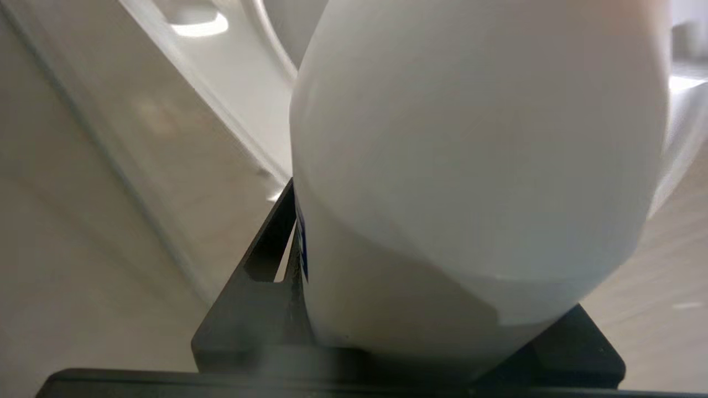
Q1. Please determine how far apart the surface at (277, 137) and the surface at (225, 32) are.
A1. 0.085 metres.

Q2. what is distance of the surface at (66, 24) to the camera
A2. 0.262 metres.

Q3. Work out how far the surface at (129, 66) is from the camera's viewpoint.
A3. 0.273 metres.

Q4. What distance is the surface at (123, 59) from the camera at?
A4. 0.271 metres.

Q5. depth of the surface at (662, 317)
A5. 0.331 metres.

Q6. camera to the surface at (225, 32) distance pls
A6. 0.262 metres.

